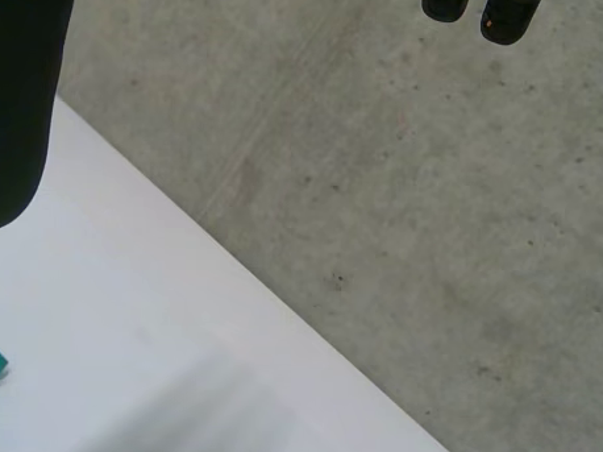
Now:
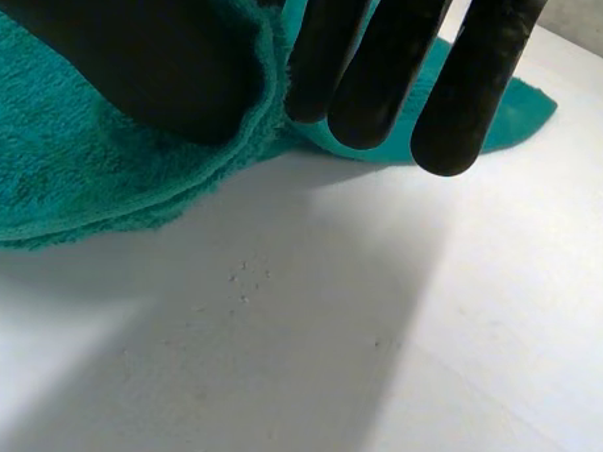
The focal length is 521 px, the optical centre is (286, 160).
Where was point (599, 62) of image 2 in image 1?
[397, 417]
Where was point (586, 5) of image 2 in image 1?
[392, 359]
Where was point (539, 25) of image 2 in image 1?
[354, 365]
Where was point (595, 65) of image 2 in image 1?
[391, 422]
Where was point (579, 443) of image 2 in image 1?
out of view
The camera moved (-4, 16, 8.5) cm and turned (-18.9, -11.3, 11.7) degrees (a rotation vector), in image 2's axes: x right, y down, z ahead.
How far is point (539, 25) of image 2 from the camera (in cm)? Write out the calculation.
Match in image 1: (354, 365)
Lens distortion: small
Without the rotation = (354, 365) rotated by (18.9, 11.3, -11.7) degrees = (478, 162)
Disparity in y = 162 - 25 = 137 px
Pixels from centre = 162 - 160 = 2 px
Depth = (focal length · move down - pixels from centre · move ahead) / disparity = (521 · 16 - 2 · 8.5) / 137 = (8336 - 17) / 137 = 8319 / 137 = 60.7 cm
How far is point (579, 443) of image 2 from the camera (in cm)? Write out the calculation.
Match in image 1: out of view, so can't triangulate
Depth ≈ 15.7 cm
